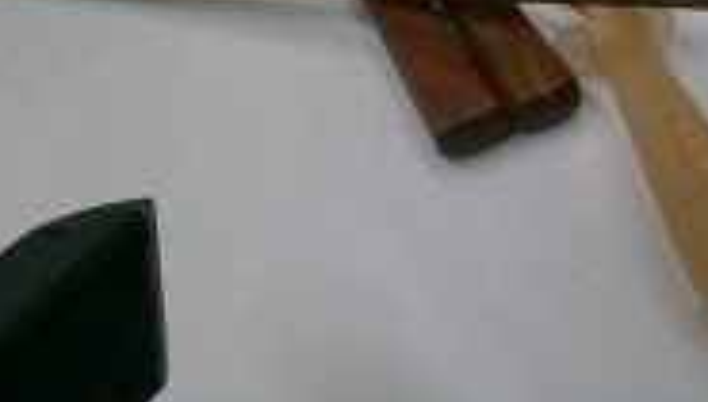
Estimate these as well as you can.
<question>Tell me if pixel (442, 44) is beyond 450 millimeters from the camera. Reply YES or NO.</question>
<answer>NO</answer>
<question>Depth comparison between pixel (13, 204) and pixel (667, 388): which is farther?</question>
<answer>pixel (13, 204)</answer>
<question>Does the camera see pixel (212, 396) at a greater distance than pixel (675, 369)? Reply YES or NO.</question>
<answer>YES</answer>
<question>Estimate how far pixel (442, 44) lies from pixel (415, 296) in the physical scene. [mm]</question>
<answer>61</answer>
